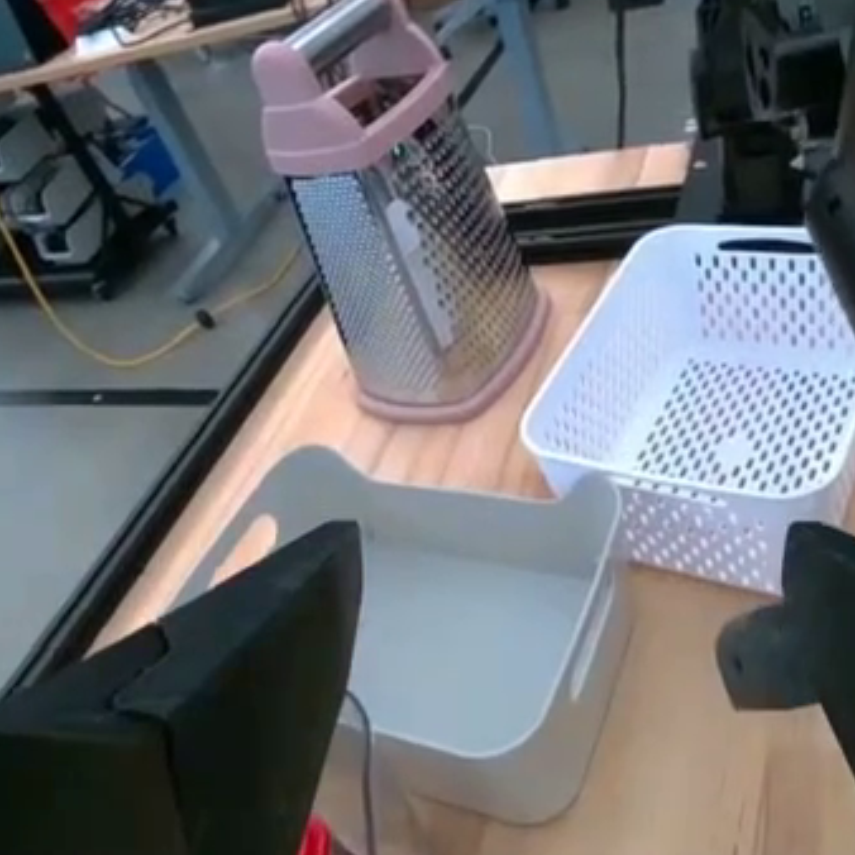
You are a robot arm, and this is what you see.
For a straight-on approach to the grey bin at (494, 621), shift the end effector two centimetres left and eighteen centimetres down.
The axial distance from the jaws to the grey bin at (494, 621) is twenty-seven centimetres.
